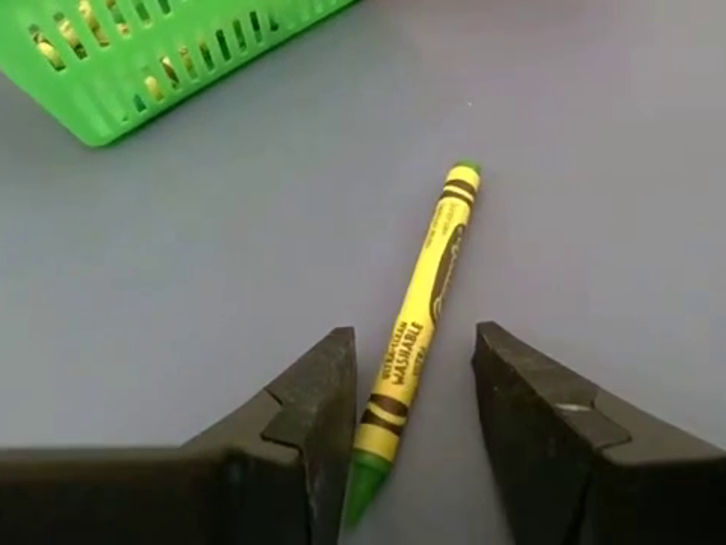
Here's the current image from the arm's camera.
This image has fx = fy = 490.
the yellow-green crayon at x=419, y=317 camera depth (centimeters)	9.7
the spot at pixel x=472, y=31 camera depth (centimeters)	14.4
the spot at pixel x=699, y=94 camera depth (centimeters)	11.8
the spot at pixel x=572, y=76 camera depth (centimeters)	12.8
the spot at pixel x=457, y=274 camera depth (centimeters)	10.4
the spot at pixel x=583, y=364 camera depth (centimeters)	9.0
